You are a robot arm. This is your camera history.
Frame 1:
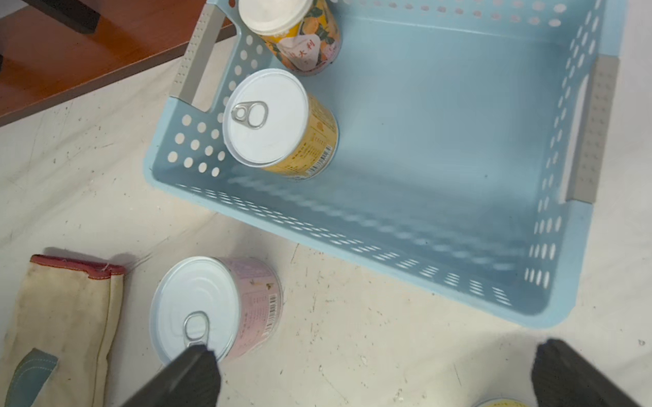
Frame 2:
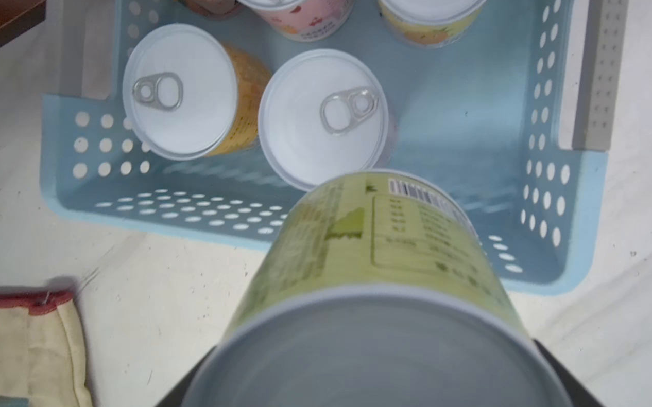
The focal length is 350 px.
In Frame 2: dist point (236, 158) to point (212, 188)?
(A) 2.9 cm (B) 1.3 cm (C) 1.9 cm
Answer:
A
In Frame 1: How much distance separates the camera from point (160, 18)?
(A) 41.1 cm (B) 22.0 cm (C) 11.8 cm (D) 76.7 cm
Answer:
A
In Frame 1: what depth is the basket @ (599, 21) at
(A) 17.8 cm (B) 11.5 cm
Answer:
A
